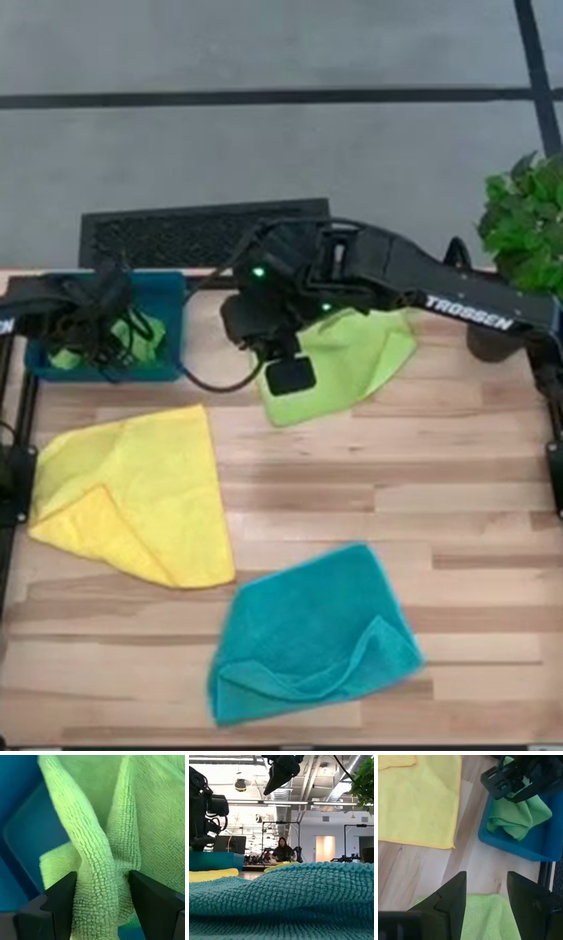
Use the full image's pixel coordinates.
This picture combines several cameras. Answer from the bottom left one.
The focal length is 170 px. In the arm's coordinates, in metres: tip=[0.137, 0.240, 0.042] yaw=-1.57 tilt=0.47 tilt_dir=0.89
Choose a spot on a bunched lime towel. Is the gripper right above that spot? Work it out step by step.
Bunched lime towel: pixel (146, 832)
Spot straight below the gripper: (102, 878)
Offset right in the image ≈ 0.026 m
Offset up in the image ≈ 0.030 m
Image right, in the arm's axes = (cos(yaw), sin(yaw)) = (cos(-1.57), sin(-1.57)) = (0.001, -1.000)
Image up, in the arm's axes = (-sin(yaw), cos(yaw)) = (1.000, 0.001)
Move = offset right · image right + offset up · image up = 0.026 · (0.001, -1.000) + 0.030 · (1.000, 0.001) = (0.030, -0.026) m
Target = tip + move = (0.137, 0.240) + (0.030, -0.026) = (0.167, 0.214) m
Distance to move = √(0.030² + (-0.026)²) = 0.040 m
Lined up (within 0.02 m)? 0.040 ≥ 0.02, so no
